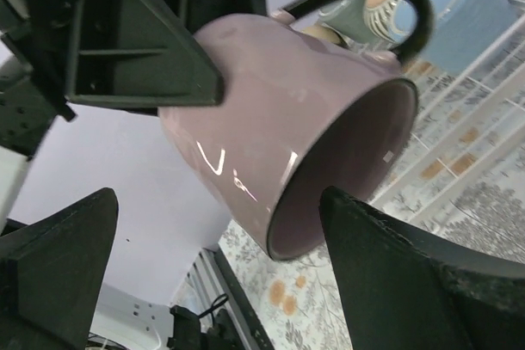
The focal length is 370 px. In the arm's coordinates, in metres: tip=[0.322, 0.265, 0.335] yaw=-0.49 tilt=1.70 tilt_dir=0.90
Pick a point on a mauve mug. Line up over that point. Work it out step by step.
Mauve mug: pixel (306, 130)
Spot straight below the gripper: (277, 221)
Offset right in the picture ≈ 0.046 m
Offset up in the picture ≈ -0.008 m (measured parallel to the ground, though from here the point appears above the landing spot)
Picture right, in the arm's axes = (cos(yaw), sin(yaw)) = (cos(-0.49), sin(-0.49)) = (0.882, -0.471)
Picture up, in the arm's axes = (-sin(yaw), cos(yaw)) = (0.471, 0.882)
Move = offset right · picture right + offset up · picture up = 0.046 · (0.882, -0.471) + (-0.008) · (0.471, 0.882) = (0.037, -0.029) m
Target = tip + move = (0.322, 0.265) + (0.037, -0.029) = (0.359, 0.236) m
Length of the move = √(0.037² + (-0.029)²) = 0.047 m
Lined up already (within 0.02 m)? 0.047 ≥ 0.02, so no
